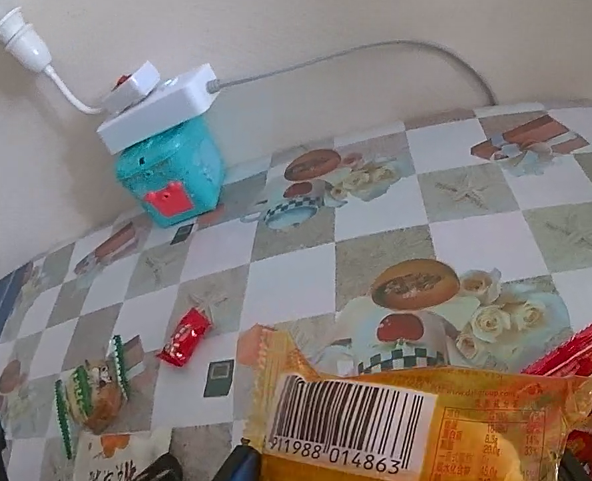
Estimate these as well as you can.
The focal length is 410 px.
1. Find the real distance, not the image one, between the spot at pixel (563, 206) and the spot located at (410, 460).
~243 mm
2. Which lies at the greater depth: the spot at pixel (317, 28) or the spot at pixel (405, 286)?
The spot at pixel (317, 28)
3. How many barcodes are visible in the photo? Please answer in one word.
One
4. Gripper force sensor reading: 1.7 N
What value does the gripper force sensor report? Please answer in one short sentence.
The gripper force sensor reports 1.7 N.
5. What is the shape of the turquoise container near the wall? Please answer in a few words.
Roughly a cube
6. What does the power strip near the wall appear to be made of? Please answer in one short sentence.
It appears to be made of plastic.
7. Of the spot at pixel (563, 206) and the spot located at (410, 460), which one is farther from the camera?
The spot at pixel (563, 206)
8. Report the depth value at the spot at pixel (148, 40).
~341 mm
